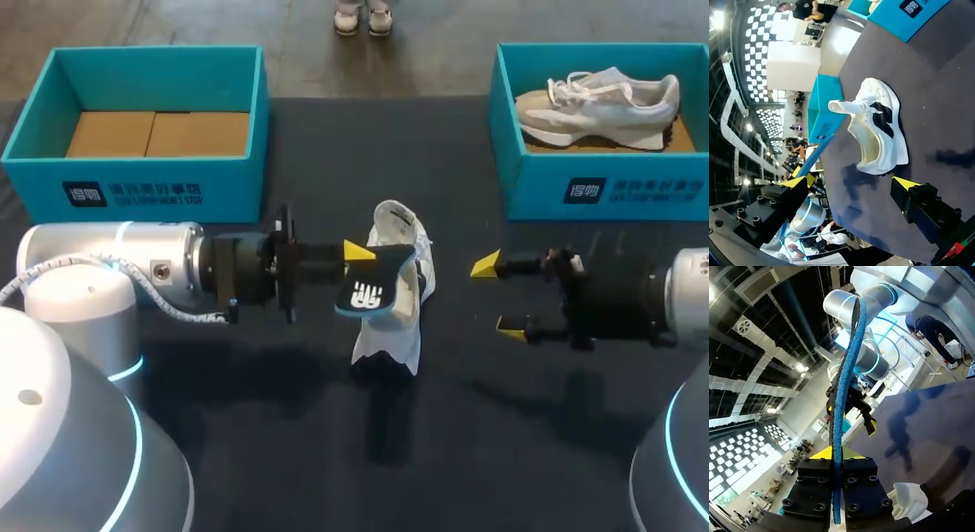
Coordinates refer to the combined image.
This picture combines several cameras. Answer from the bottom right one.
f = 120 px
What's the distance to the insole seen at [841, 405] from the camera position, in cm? That's 8.4 cm.
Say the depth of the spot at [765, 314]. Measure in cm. The spot at [765, 314] sits about 313.6 cm away.
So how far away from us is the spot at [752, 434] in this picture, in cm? The depth is 624.5 cm.
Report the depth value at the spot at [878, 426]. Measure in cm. I'd estimate 66.8 cm.
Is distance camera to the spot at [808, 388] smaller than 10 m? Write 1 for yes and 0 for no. 1
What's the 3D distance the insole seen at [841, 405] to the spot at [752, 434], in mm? Estimated: 9177 mm.
